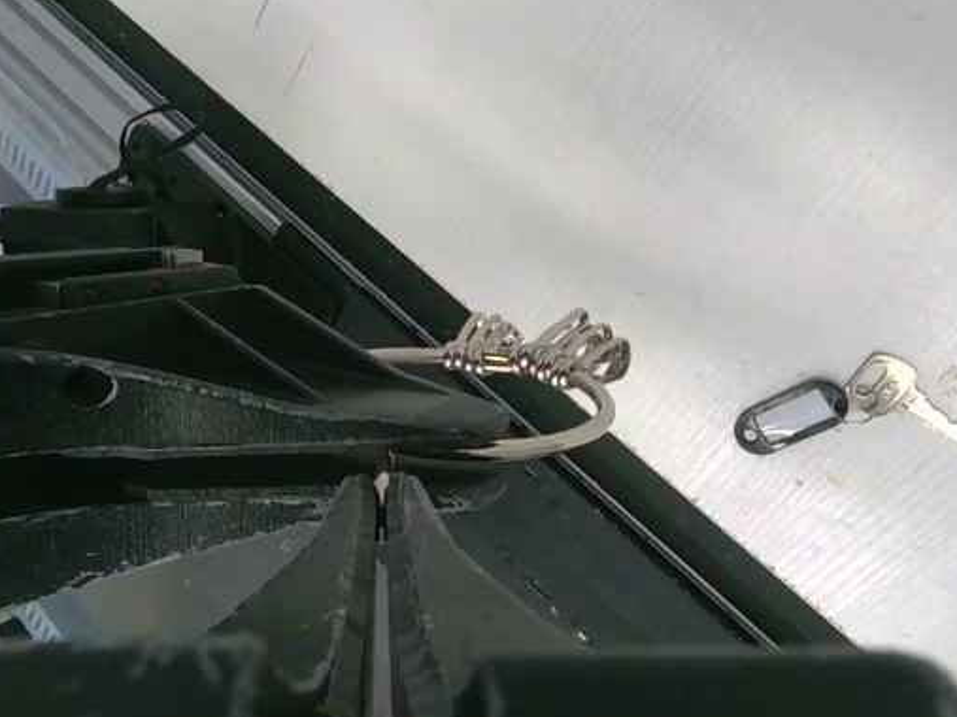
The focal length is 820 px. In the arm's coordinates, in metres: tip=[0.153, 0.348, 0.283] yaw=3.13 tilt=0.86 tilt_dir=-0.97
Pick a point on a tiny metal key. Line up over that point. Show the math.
Tiny metal key: at (880, 391)
Spot straight below the gripper: (438, 460)
Error right in the image ≈ 0.067 m
Error up in the image ≈ -0.023 m (measured in the arm's xy plane; from this camera angle, the point appears above the landing spot)
Image right, in the arm's axes = (cos(yaw), sin(yaw)) = (cos(3.13), sin(3.13)) = (-1.000, 0.012)
Image up, in the arm's axes = (-sin(yaw), cos(yaw)) = (-0.012, -1.000)
Move = error right × image right + error up × image up = 0.067 × (-1.000, 0.012) + (-0.023) × (-0.012, -1.000) = (-0.067, 0.024) m
New position = tip + move = (0.153, 0.348) + (-0.067, 0.024) = (0.086, 0.372) m
Length of the move = √((-0.067)² + 0.024²) = 0.071 m
Lined up before the move (within 0.02 m)? 0.071 ≥ 0.02, so no
